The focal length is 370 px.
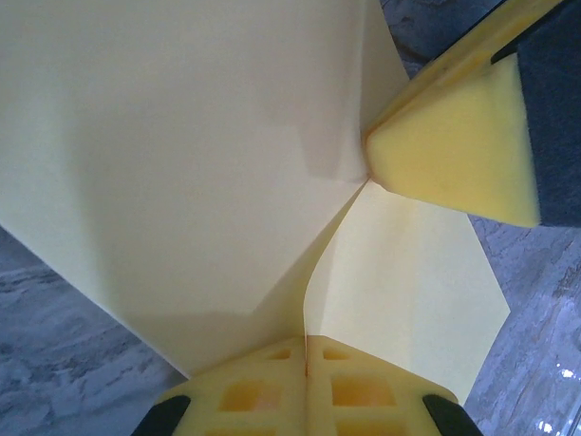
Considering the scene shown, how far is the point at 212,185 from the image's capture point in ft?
0.252

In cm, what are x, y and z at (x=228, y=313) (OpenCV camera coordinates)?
(-1.4, 2.1, 8.2)

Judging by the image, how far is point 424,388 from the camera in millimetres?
64

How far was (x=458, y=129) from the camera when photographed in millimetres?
75

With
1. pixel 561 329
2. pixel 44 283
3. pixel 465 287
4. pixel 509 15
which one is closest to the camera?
pixel 44 283

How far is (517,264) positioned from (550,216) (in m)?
0.102

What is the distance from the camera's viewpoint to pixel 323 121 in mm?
92

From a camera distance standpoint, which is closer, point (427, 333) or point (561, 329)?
point (427, 333)

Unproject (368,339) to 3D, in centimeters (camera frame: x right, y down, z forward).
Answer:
(2.3, 3.5, 10.8)

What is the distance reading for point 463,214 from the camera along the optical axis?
0.132 metres

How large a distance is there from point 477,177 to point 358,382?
4.8cm

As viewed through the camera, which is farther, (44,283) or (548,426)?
(548,426)

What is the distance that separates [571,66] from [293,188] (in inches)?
2.27

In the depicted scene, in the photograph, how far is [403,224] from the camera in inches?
4.45

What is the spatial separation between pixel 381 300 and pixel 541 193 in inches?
2.08

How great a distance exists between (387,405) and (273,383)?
0.021 metres

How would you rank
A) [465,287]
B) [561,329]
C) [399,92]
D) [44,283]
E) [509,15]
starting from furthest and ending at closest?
[561,329] → [465,287] → [399,92] → [509,15] → [44,283]

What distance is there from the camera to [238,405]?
0.233ft

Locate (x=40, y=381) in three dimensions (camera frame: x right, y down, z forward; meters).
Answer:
(-0.042, 0.027, 0.063)

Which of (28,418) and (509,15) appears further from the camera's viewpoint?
(509,15)

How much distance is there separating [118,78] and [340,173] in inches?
2.15

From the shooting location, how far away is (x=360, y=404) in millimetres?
72

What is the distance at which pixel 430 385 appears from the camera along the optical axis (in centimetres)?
6.5
